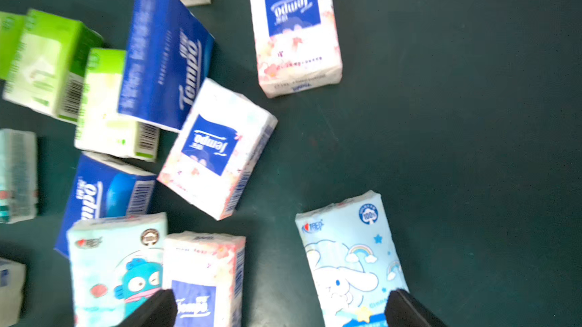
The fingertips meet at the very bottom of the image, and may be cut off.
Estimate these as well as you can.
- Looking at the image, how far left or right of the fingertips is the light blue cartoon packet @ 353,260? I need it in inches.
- 1.7 inches to the right
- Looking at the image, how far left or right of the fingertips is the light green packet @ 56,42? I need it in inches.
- 7.1 inches to the left
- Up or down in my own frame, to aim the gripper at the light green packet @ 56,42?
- up
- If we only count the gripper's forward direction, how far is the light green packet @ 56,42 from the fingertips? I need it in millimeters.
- 145 millimeters
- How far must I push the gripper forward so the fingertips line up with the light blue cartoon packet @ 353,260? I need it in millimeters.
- 38 millimeters
